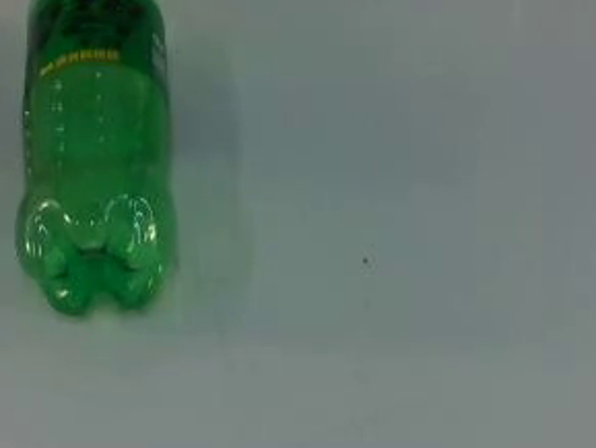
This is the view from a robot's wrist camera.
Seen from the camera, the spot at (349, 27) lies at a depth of 653 mm.
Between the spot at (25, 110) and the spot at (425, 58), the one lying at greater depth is the spot at (425, 58).
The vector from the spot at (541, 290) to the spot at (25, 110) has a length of 230 mm.
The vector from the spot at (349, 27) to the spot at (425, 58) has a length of 44 mm.
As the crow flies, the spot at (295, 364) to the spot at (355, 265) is 60 mm.
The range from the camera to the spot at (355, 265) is 534 mm.
